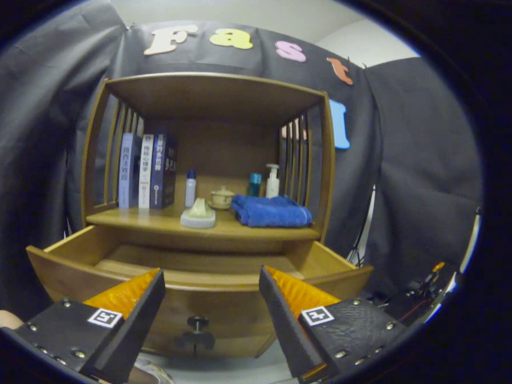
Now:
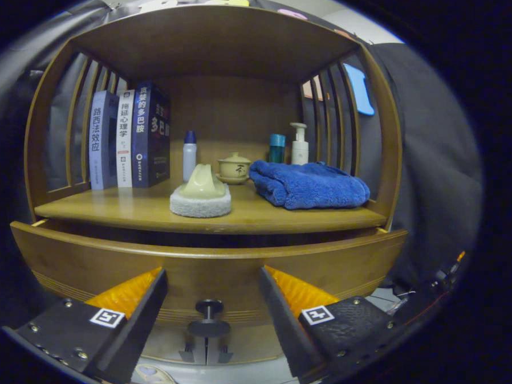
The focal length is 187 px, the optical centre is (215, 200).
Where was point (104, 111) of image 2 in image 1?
[131, 150]
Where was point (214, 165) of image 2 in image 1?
[207, 197]
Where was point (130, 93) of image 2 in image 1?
[150, 137]
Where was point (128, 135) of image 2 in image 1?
[148, 170]
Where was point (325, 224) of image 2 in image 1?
[269, 235]
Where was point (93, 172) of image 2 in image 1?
[122, 195]
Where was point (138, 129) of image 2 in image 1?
[156, 167]
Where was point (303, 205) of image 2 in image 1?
[258, 225]
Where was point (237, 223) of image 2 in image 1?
[217, 232]
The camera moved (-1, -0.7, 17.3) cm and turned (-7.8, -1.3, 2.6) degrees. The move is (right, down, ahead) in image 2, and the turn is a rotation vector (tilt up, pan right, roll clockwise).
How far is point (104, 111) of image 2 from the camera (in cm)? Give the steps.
In image 1: (131, 150)
Lens distortion: too large to triangulate
Depth ≈ 29.8 cm
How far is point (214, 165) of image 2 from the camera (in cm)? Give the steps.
In image 1: (207, 197)
Lens distortion: too large to triangulate
Depth ≈ 52.0 cm
